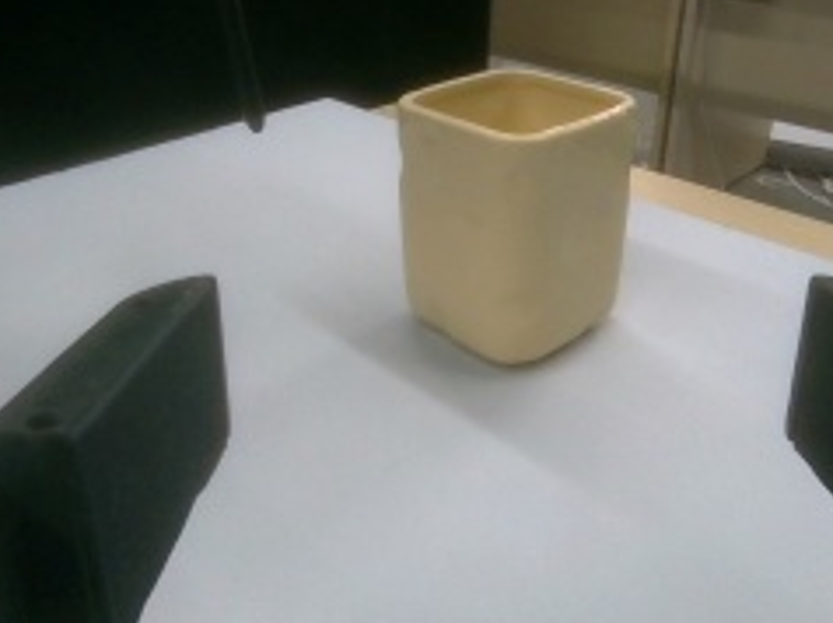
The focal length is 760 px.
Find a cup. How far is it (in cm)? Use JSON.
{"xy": [495, 183], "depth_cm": 29.5}
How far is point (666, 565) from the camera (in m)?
0.25
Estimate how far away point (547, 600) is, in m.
0.24
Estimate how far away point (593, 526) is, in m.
0.26
